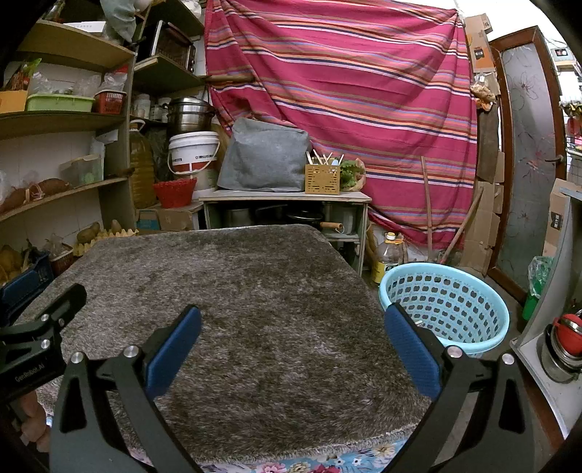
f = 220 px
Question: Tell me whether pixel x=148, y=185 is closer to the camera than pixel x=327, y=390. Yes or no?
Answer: No

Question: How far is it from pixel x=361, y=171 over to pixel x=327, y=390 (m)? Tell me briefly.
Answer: Straight line: 1.111 m.

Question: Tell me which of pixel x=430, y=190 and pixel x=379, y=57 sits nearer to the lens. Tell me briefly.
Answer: Closer: pixel x=379, y=57

